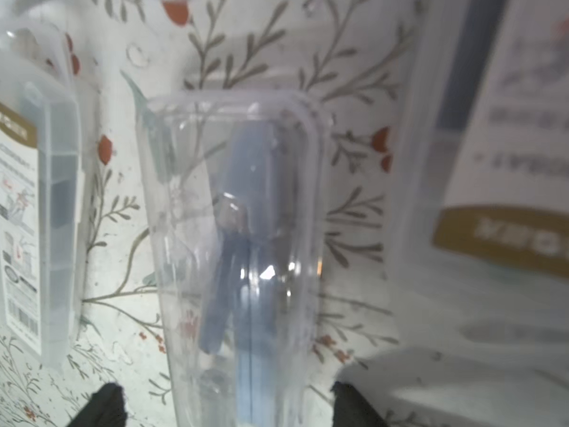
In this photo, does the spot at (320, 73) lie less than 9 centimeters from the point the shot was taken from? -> yes
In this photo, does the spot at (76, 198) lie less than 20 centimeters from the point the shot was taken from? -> yes
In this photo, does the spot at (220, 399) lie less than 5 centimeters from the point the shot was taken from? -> no
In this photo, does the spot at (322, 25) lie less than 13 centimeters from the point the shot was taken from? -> yes
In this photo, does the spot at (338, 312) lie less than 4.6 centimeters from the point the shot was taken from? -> no
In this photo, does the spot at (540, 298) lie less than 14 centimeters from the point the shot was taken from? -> yes
